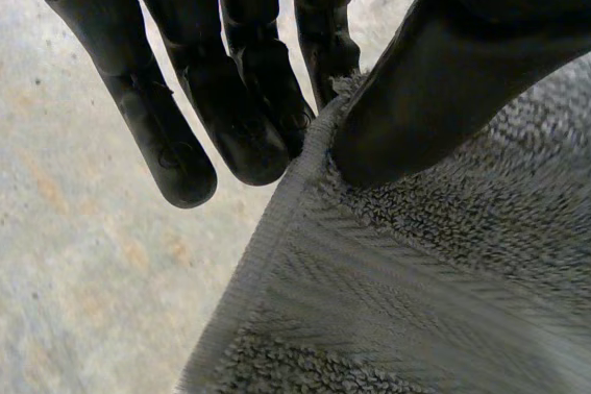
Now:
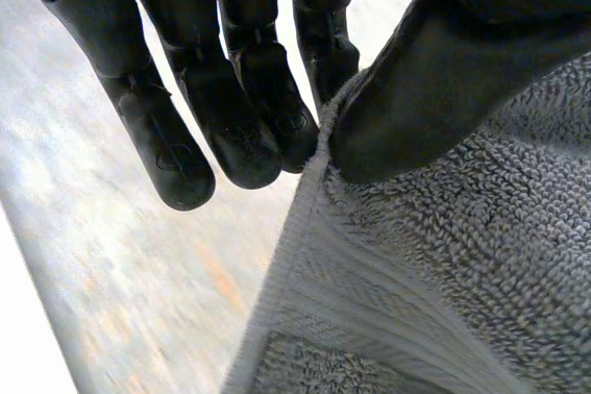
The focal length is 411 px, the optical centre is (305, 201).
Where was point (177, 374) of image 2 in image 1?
[3, 265]
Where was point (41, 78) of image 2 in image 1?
out of view
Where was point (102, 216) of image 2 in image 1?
out of view
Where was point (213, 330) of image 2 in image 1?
[37, 228]
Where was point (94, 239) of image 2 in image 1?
out of view
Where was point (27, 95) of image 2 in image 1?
out of view
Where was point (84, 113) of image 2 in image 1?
out of view
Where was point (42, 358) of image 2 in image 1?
out of view
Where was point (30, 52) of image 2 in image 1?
out of view
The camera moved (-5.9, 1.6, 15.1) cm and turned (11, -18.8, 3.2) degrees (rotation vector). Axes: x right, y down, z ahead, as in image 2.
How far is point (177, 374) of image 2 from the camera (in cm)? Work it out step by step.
Same point in image 1: (3, 265)
Lens distortion: small
With the camera's turn undone = (3, 265) rotated by (-11, 18.8, -3.2) degrees = (172, 344)
Parallax in y = 344 − 374 = -30 px
Pixels from centre = 344 − 201 = 143 px
Depth = (focal length × move down − pixels from centre × move ahead) ÷ parallax = (411 × 1.6 − 143 × 15.1) ÷ (-30) = (657.6 − 2159.3) ÷ (-30) = -1501.7 ÷ (-30) = 50.1 cm
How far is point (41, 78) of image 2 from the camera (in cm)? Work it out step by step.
Same point in image 1: out of view, so can't triangulate
Depth by eye ≈ 68.1 cm
